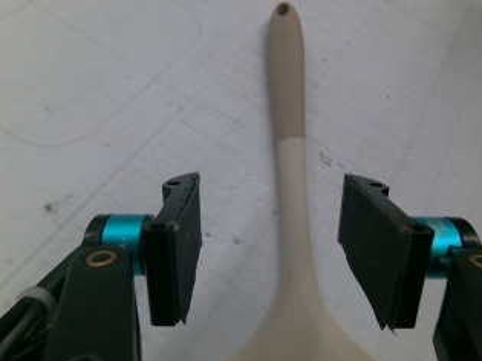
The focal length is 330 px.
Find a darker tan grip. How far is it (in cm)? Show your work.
Location: (285, 55)
Edges: (268, 71), (303, 71)
Size in pixels = 303 - 268 = 35 px
True size ≈ 2.2 cm
Distance from the camera = focal length · true size / size in pixels = 330 · 2.2 / 35 = 20.7 cm
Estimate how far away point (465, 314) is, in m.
0.06
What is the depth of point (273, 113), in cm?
20.0
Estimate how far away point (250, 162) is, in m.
0.18
